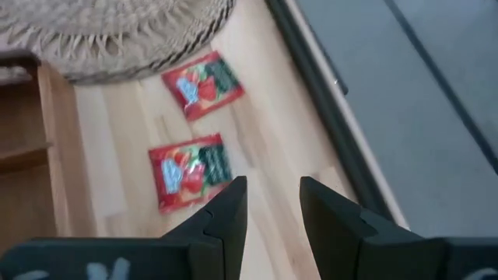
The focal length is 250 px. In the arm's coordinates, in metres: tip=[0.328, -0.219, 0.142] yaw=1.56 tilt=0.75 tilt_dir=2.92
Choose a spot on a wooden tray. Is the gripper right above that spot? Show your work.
Wooden tray: pixel (45, 209)
Going straight down, the gripper lands at: (232, 216)
Gap right in the image ≈ -0.165 m
Gap up in the image ≈ 0.002 m
Image right, in the arm's axes = (cos(yaw), sin(yaw)) = (cos(1.56), sin(1.56)) = (0.011, 1.000)
Image up, in the arm's axes = (-sin(yaw), cos(yaw)) = (-1.000, 0.011)
Move = gap right × image right + gap up × image up = -0.165 × (0.011, 1.000) + 0.002 × (-1.000, 0.011) = (-0.004, -0.165) m
New position = tip + move = (0.328, -0.219) + (-0.004, -0.165) = (0.324, -0.384) m
Length of the move = √((-0.004)² + (-0.165)²) = 0.165 m
Lined up (within 0.02 m)? 0.165 ≥ 0.02, so no
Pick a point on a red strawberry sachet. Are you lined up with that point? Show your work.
Red strawberry sachet: pixel (203, 84)
Going straight down, the gripper lands at: (232, 216)
Gap right in the image ≈ -0.038 m
Gap up in the image ≈ 0.143 m
Image right, in the arm's axes = (cos(yaw), sin(yaw)) = (cos(1.56), sin(1.56)) = (0.011, 1.000)
Image up, in the arm's axes = (-sin(yaw), cos(yaw)) = (-1.000, 0.011)
Move = gap right × image right + gap up × image up = -0.038 × (0.011, 1.000) + 0.143 × (-1.000, 0.011) = (-0.143, -0.036) m
New position = tip + move = (0.328, -0.219) + (-0.143, -0.036) = (0.185, -0.255) m
Length of the move = √((-0.143)² + (-0.036)²) = 0.147 m
Lined up (within 0.02 m)? 0.147 ≥ 0.02, so no
